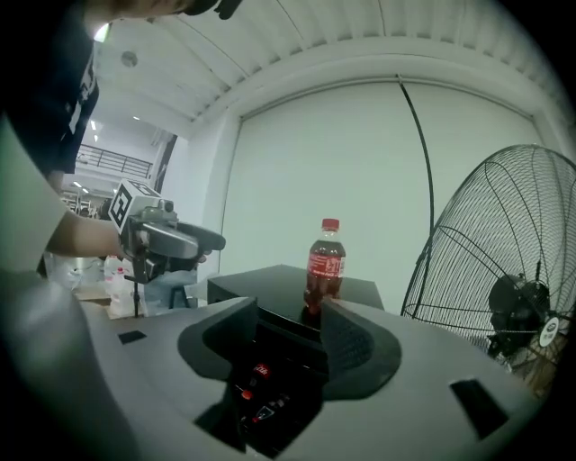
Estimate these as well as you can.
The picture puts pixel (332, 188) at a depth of 81.2 cm.
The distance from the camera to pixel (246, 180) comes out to 117.8 cm.
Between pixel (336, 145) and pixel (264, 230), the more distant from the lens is pixel (264, 230).
